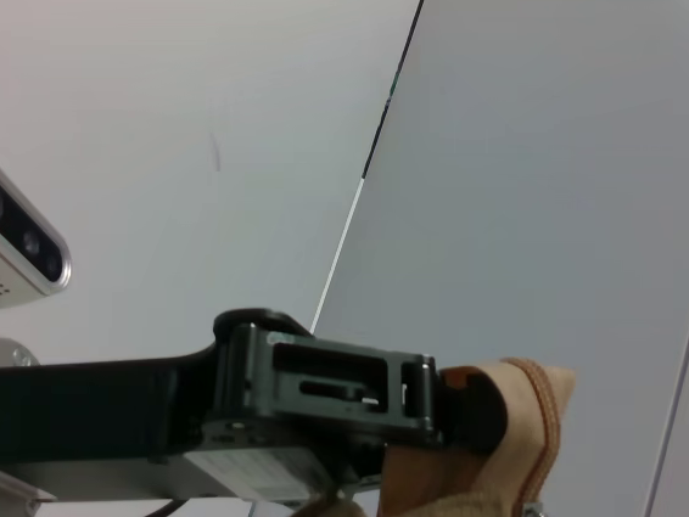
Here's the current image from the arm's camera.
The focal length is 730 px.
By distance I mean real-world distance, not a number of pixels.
The point at x=199, y=77 and the point at x=49, y=28 are 14 centimeters apart.
The distance between the camera and the point at x=208, y=281 comes out to 76 centimeters.
The range from the camera to the point at x=460, y=243 is 71 centimeters.
From the lens, the point at x=390, y=332 is about 75 centimeters away.
The z-distance from the camera to the point at x=49, y=28 is 66 centimeters.
The point at x=112, y=259 appears at a camera distance of 71 centimeters.
distance from the point at x=390, y=332 to the point at x=460, y=243 is roughly 12 centimeters
